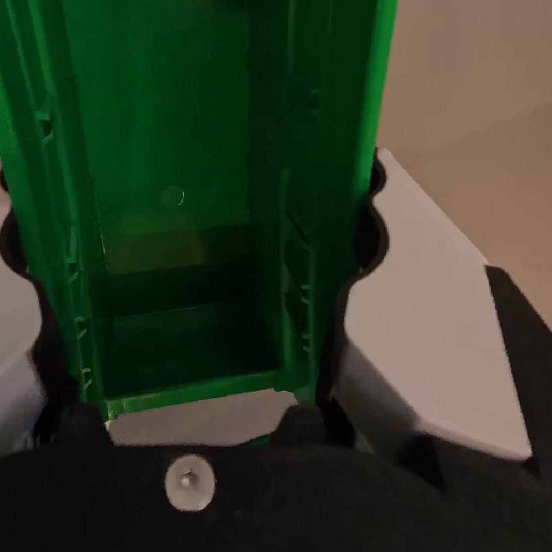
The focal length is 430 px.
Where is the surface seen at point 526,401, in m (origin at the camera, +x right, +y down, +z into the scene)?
(0.034, 0.016, 0.075)

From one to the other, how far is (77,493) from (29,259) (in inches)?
2.66

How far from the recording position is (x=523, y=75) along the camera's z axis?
22.6 cm

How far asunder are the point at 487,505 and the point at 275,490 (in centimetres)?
2.6

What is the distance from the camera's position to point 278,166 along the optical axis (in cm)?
15.9

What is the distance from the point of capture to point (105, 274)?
19.2 centimetres

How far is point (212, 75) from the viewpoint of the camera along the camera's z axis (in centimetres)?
16.2

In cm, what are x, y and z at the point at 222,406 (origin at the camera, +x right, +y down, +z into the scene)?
(-3.9, 8.0, 30.5)

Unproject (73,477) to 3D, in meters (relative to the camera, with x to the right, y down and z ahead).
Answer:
(-0.024, 0.022, 0.052)

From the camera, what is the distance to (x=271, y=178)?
0.549 feet

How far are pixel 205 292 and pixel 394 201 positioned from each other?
0.421 feet

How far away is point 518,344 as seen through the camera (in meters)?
0.083

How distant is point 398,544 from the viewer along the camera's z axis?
55 millimetres

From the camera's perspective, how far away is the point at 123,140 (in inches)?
6.48

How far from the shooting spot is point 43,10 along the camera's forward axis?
0.105 meters
